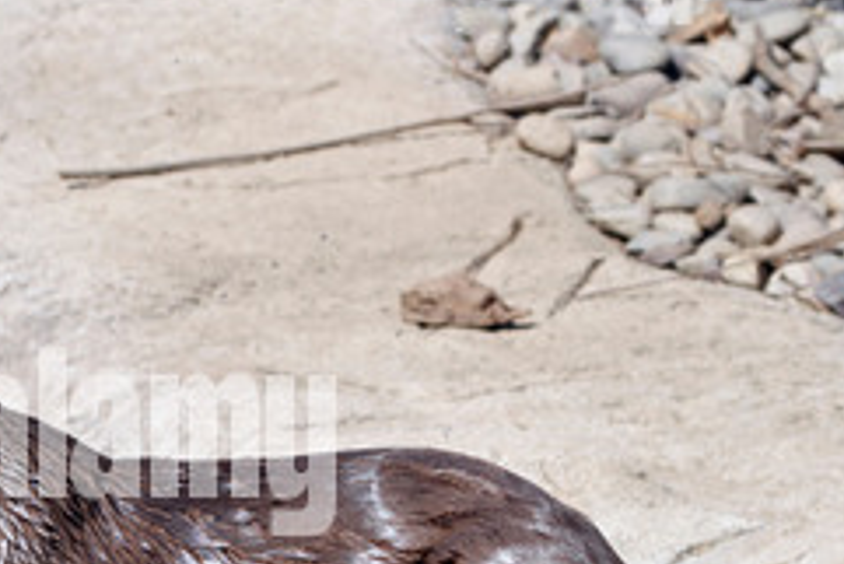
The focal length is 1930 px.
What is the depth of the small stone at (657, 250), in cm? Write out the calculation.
Endpoints: (631, 241), (689, 253)
Actual size ≈ 19.2 cm
Size in the image = √((689 - 631)² + (253 - 241)²) = 59 px
Distance from the camera = focal length × actual size / size in the image = 1930 × 19.2 / 59 = 628.1 cm
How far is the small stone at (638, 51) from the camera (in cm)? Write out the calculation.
Endpoints: (599, 52), (670, 52)
Actual size ≈ 27.5 cm
Size in the image = 670 - 599 = 71 px
Distance from the camera = focal length × actual size / size in the image = 1930 × 27.5 / 71 = 747.5 cm
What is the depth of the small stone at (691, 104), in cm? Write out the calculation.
Endpoints: (646, 107), (724, 107)
Actual size ≈ 28.7 cm
Size in the image = 724 - 646 = 78 px
Distance from the camera = focal length × actual size / size in the image = 1930 × 28.7 / 78 = 710.1 cm
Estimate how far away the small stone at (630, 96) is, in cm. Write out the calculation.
Endpoints: (591, 104), (671, 86)
Actual size ≈ 30.4 cm
Size in the image = √((671 - 591)² + (104 - 86)²) = 82 px
Distance from the camera = focal length × actual size / size in the image = 1930 × 30.4 / 82 = 715.5 cm
